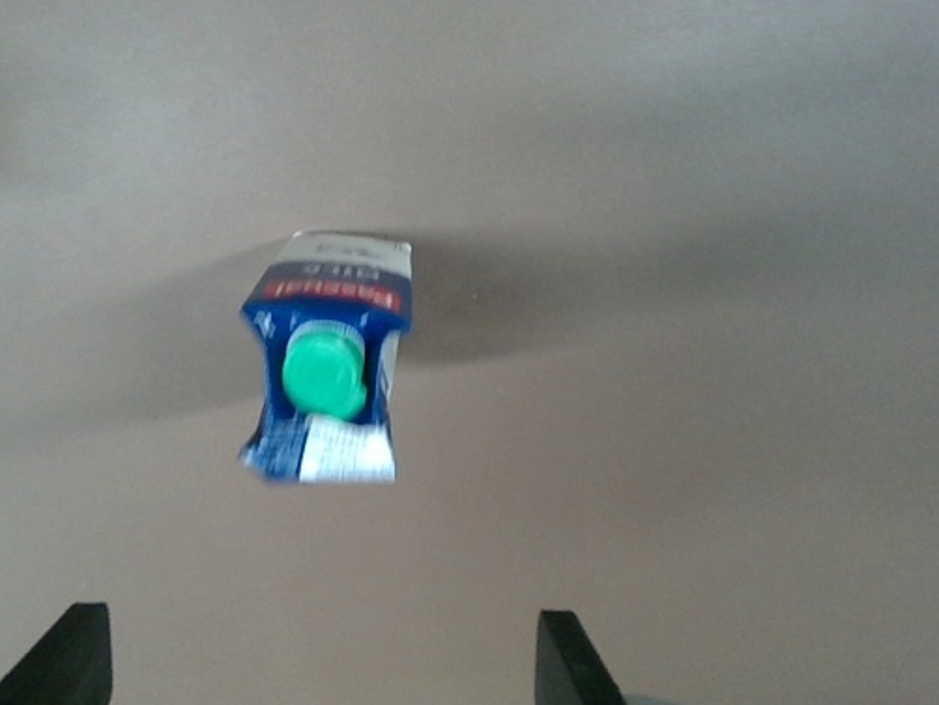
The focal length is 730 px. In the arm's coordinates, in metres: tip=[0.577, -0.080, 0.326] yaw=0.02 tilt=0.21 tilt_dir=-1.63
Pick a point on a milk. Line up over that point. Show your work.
Milk: pixel (322, 382)
Spot straight below the gripper: (349, 439)
Offset right in the image ≈ -0.009 m
Offset up in the image ≈ 0.025 m
Image right, in the arm's axes = (cos(yaw), sin(yaw)) = (cos(0.02), sin(0.02)) = (1.000, 0.020)
Image up, in the arm's axes = (-sin(yaw), cos(yaw)) = (-0.020, 1.000)
Move = offset right * image right + offset up * image up = -0.009 * (1.000, 0.020) + 0.025 * (-0.020, 1.000) = (-0.009, 0.025) m
Goal = tip + move = (0.577, -0.080) + (-0.009, 0.025) = (0.568, -0.055) m
Length of the move = sqrt((-0.009)^2 + 0.025^2) = 0.027 m
Lined up before moving (within 0.02 m)? 0.027 >= 0.02, so no
